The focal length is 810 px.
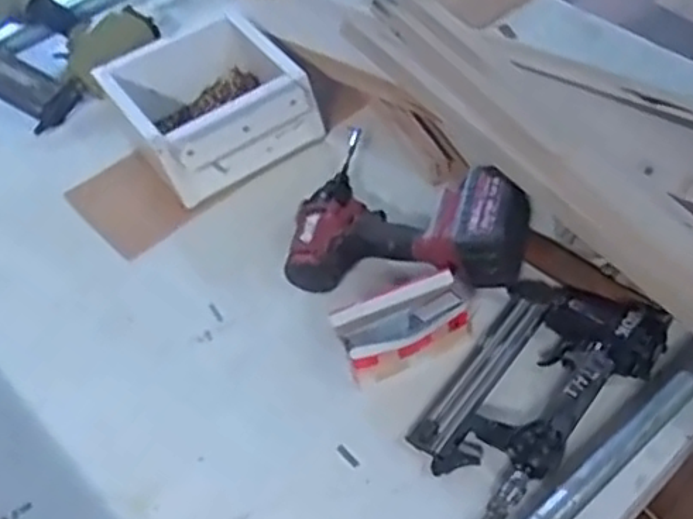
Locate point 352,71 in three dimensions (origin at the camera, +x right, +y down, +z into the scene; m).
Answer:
(0.015, -0.227, 1.038)

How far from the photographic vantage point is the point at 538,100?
2.924ft

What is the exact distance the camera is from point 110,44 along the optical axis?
1.218m

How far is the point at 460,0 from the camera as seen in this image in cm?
118.7

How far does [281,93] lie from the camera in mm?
991

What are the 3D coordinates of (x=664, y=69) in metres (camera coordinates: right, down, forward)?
(0.397, -0.239, 0.984)

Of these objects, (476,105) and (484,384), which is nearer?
(484,384)

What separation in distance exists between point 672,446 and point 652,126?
357 millimetres

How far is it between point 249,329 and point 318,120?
283 millimetres

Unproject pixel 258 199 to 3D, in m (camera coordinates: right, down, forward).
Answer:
(-0.096, -0.069, 1.025)

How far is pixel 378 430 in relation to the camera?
78.1 cm

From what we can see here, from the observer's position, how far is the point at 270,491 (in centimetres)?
76.9

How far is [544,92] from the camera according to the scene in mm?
906

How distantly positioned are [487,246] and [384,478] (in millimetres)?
241

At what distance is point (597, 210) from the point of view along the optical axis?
29.13 inches

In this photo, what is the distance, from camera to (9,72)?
1.216m

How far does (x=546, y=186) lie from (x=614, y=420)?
9.36 inches

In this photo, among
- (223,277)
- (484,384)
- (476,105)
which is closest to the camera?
(484,384)

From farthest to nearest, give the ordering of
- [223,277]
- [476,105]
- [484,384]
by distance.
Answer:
[223,277]
[476,105]
[484,384]

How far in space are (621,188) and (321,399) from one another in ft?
1.194

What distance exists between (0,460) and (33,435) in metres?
0.035

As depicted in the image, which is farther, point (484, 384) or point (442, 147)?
point (442, 147)
